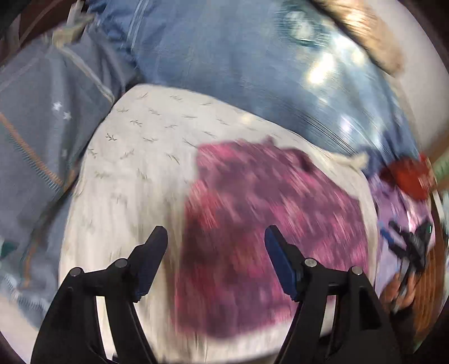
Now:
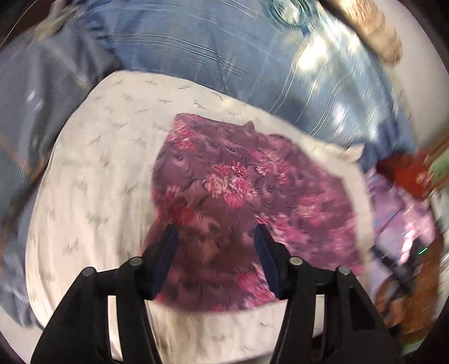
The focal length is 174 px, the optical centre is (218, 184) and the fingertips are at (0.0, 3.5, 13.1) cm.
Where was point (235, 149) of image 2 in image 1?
[256, 164]
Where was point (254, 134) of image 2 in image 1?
[272, 149]
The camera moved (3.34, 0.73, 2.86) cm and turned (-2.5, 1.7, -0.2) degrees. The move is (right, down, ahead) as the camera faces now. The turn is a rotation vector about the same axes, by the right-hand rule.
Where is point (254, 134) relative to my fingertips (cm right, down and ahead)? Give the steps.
In image 1: (272, 149)
Lens distortion: too large to triangulate
Depth ≈ 27.6 cm
Right of the camera ≈ 6.0 cm
Down from the camera ≈ -8.3 cm
From the fingertips = (right, down, depth) − fingertips = (6.0, -8.3, 27.6) − (0.0, 3.5, 13.1) = (6.0, -11.8, 14.5) cm
Would closing now pinch that exact spot? no
